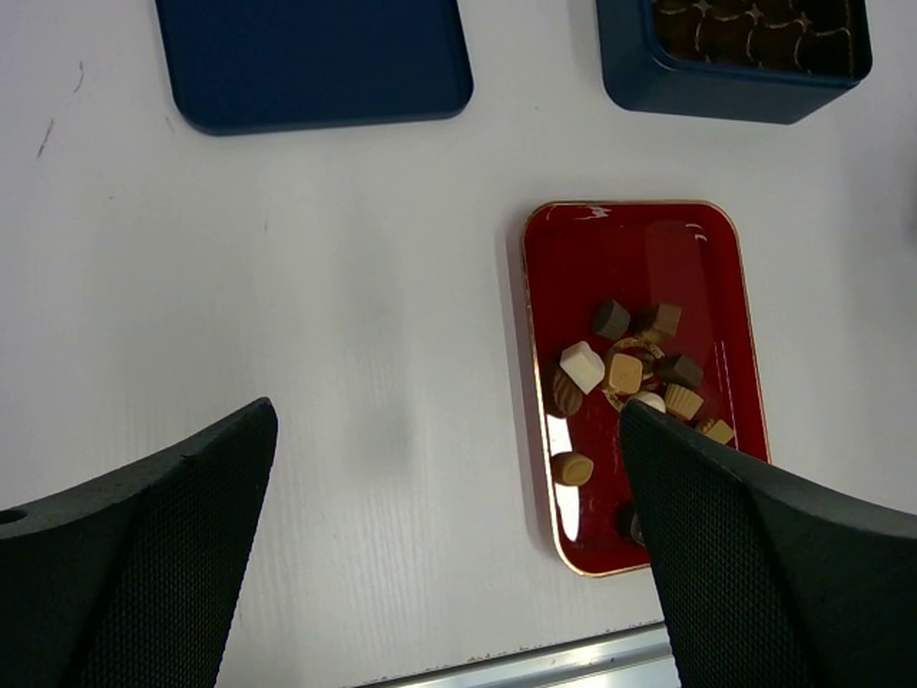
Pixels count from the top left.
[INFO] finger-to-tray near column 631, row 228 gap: 29.7 centimetres
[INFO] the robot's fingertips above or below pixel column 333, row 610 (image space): above
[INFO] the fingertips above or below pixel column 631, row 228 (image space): below
